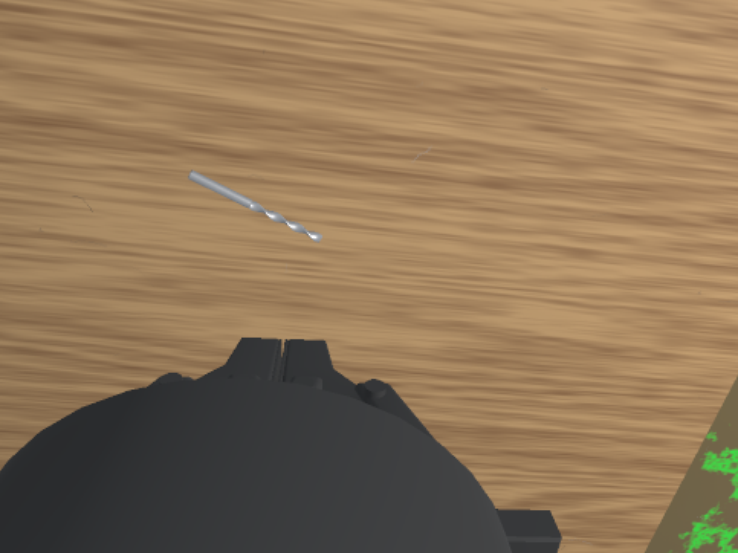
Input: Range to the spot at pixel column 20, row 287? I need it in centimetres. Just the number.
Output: 22.8
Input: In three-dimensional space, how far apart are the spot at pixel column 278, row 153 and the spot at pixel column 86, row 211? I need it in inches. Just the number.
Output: 3.3
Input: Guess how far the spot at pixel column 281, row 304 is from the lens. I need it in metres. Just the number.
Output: 0.243
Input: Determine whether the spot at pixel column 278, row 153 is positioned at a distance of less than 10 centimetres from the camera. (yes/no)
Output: No.
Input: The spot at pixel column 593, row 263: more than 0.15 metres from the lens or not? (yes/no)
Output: Yes.
